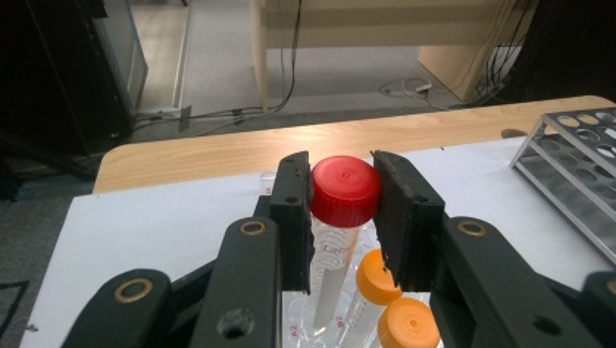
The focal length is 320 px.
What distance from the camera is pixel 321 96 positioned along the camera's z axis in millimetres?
1802

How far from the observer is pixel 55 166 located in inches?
44.88

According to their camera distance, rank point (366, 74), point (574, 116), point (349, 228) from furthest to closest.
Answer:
point (366, 74)
point (574, 116)
point (349, 228)

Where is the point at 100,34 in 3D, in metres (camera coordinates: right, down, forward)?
(-0.711, -0.479, 1.088)

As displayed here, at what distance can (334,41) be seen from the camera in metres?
1.455

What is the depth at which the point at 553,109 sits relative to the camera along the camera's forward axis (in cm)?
52.1

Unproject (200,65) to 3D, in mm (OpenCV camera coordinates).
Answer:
(-680, -690, 2021)

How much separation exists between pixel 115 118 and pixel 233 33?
4.818 ft

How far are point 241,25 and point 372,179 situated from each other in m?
2.807

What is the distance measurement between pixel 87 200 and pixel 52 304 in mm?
102

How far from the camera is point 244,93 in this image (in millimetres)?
1800

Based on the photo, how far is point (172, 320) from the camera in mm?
61

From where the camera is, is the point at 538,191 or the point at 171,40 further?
the point at 171,40

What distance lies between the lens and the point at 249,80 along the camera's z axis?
191.7cm

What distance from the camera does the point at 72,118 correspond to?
3.484 ft

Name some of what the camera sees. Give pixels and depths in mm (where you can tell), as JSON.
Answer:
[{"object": "clear tube", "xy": [344, 191]}, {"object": "held tube", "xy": [394, 307], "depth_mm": 119}]

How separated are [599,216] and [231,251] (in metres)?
0.361

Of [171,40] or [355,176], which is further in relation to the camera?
[171,40]
